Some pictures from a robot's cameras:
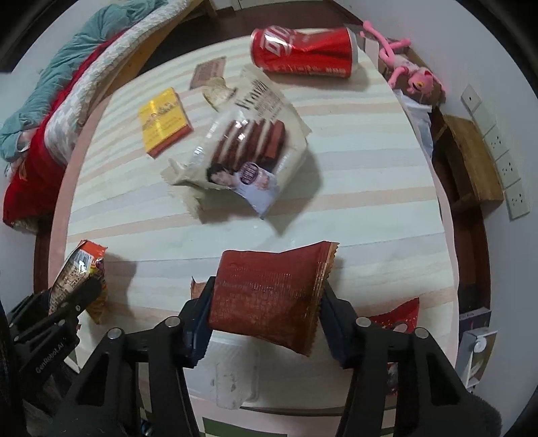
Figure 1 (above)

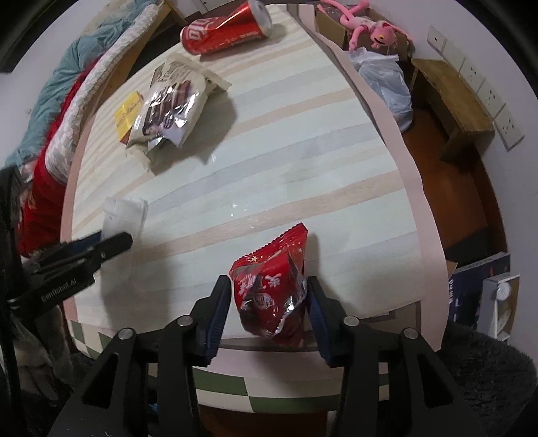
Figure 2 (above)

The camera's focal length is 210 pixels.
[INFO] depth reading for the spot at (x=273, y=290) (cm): 10.0
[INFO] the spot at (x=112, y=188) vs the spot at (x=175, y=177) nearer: spot at (x=175, y=177)
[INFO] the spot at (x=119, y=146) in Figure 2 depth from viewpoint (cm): 25.8
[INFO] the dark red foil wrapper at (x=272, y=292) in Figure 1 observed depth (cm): 9.4
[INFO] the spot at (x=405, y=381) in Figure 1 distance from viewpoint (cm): 4.7
